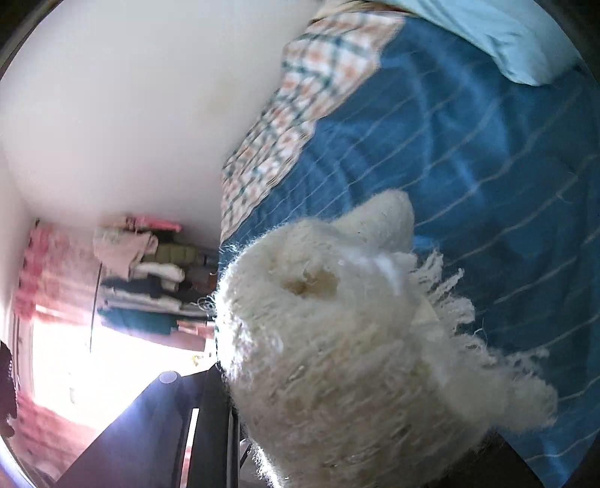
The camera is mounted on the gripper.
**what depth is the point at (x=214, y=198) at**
1361 millimetres.

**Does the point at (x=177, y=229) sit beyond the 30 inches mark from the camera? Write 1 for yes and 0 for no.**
1

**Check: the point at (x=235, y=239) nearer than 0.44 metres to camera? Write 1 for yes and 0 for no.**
0

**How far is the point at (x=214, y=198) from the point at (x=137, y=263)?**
805 millimetres.

